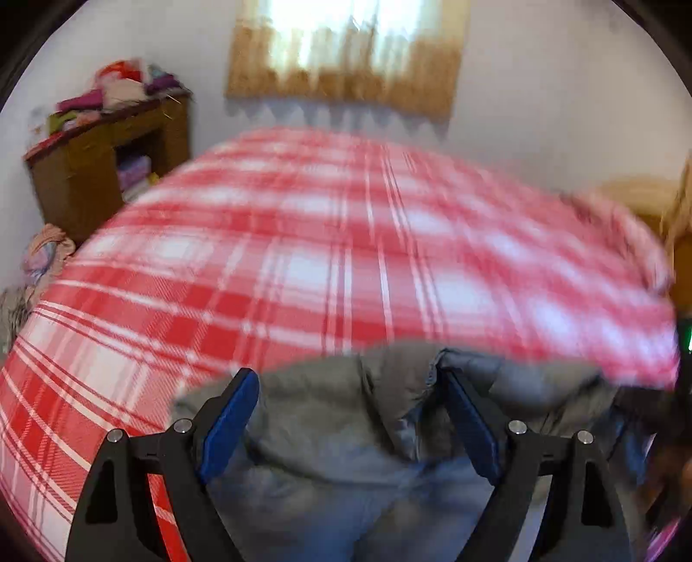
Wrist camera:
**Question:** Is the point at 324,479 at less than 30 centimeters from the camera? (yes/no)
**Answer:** yes

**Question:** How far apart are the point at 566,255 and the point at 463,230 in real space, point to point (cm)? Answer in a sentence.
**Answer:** Measured in 3D, the distance from the point at 566,255 to the point at 463,230 is 26.8 centimeters.

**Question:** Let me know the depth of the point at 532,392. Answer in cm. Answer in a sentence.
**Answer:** From the viewpoint of this photo, the point at 532,392 is 13.1 centimeters away.

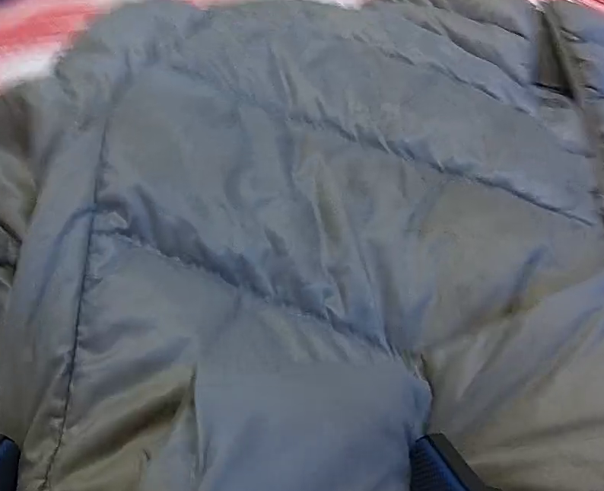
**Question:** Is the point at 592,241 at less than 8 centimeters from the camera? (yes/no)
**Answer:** no

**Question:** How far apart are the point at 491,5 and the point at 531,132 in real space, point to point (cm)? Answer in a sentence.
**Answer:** Measured in 3D, the distance from the point at 491,5 to the point at 531,132 is 8.2 centimeters.

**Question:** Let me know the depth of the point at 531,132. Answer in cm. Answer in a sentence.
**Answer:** From the viewpoint of this photo, the point at 531,132 is 14.4 centimeters away.

